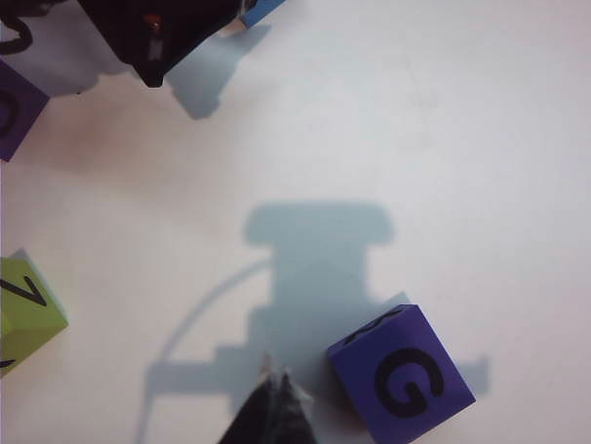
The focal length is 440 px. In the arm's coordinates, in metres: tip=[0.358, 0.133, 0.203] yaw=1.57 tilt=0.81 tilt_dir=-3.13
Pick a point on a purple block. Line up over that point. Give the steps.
Purple block: pixel (402, 374)
Where the gripper would land: (308, 347)
Offset right in the picture ~ 0.047 m
Offset up in the picture ~ -0.009 m
Picture right, in the arm's axes = (cos(yaw), sin(yaw)) = (cos(1.57), sin(1.57)) = (0.001, 1.000)
Picture up, in the arm's axes = (-sin(yaw), cos(yaw)) = (-1.000, 0.001)
Move = offset right * picture right + offset up * picture up = 0.047 * (0.001, 1.000) + (-0.009) * (-1.000, 0.001) = (0.009, 0.047) m
Goal = tip + move = (0.358, 0.133) + (0.009, 0.047) = (0.367, 0.180) m
Length of the move = sqrt(0.009**2 + 0.047**2) = 0.048 m
Lined up before the move (within 0.02 m)? 0.048 >= 0.02, so no
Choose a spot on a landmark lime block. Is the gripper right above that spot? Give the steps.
Landmark lime block: pixel (23, 313)
Where the gripper would land: (308, 347)
Offset right in the picture ~ -0.150 m
Offset up in the picture ~ 0.015 m
Picture right, in the arm's axes = (cos(yaw), sin(yaw)) = (cos(1.57), sin(1.57)) = (0.001, 1.000)
Picture up, in the arm's axes = (-sin(yaw), cos(yaw)) = (-1.000, 0.001)
Move = offset right * picture right + offset up * picture up = -0.150 * (0.001, 1.000) + 0.015 * (-1.000, 0.001) = (-0.015, -0.150) m
Goal = tip + move = (0.358, 0.133) + (-0.015, -0.150) = (0.343, -0.017) m
Length of the move = sqrt((-0.015)**2 + (-0.150)**2) = 0.151 m
Lined up (within 0.02 m)? 0.151 >= 0.02, so no
